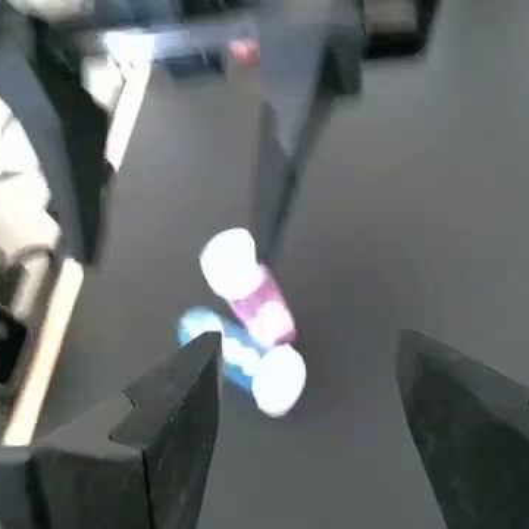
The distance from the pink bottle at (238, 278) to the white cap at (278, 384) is 53mm.
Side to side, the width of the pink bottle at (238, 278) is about 21mm.
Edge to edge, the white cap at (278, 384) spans 29mm.
